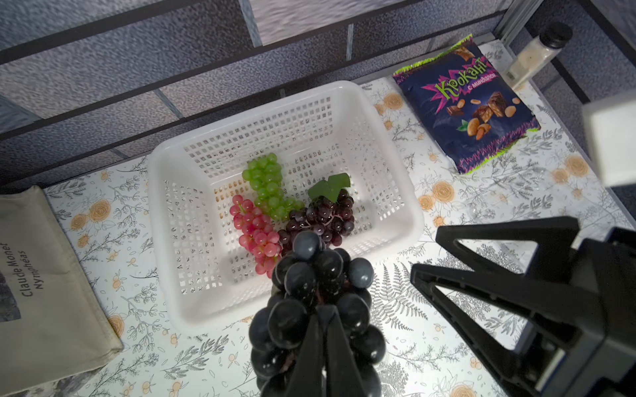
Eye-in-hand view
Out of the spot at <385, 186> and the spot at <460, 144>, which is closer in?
the spot at <385, 186>
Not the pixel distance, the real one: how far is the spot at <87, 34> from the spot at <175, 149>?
approx. 6.0 inches
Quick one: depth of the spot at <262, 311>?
approx. 4.6 inches
